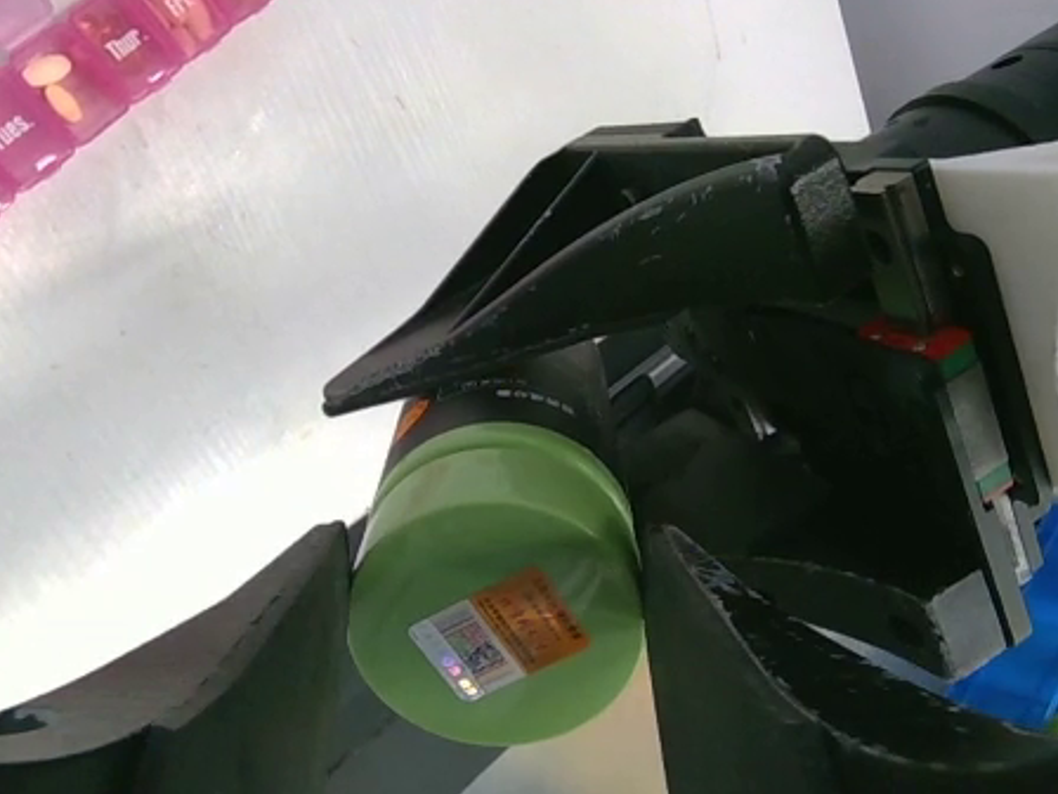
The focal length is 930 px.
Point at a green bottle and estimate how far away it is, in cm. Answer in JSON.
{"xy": [497, 608], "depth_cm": 14.9}
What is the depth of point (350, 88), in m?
0.44
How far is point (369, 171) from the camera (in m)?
0.45
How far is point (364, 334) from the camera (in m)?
0.45
